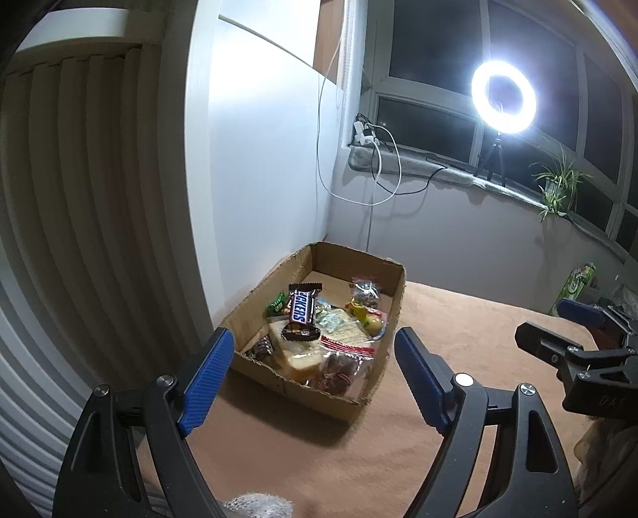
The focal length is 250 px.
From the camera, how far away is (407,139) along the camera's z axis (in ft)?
4.274

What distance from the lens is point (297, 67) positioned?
1.081 ft

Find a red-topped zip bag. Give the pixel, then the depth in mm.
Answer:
[343,361], 212 mm

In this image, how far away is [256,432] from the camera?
0.196m

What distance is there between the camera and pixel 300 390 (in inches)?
7.57

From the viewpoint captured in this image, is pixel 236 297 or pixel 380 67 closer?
pixel 236 297

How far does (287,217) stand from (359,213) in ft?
1.373

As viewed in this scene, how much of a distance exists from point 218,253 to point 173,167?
126 mm

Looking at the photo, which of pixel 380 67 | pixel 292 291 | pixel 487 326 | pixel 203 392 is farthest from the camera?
pixel 380 67

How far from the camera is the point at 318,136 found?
52.9 cm

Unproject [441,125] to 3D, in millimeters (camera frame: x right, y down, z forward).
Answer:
(778, -856, 1185)

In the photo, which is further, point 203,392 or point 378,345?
point 378,345

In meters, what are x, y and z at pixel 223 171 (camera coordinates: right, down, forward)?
(-0.104, -0.106, 0.251)

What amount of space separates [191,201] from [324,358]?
0.204 metres

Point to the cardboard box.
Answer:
[395, 295]

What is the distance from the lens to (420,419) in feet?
0.704

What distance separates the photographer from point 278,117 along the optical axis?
33.5cm

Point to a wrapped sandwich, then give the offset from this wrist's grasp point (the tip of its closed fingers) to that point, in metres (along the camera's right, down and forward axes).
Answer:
(303, 357), offset (-0.011, 0.061, 0.112)

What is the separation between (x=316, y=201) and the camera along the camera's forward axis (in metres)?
0.668

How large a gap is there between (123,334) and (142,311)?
48mm
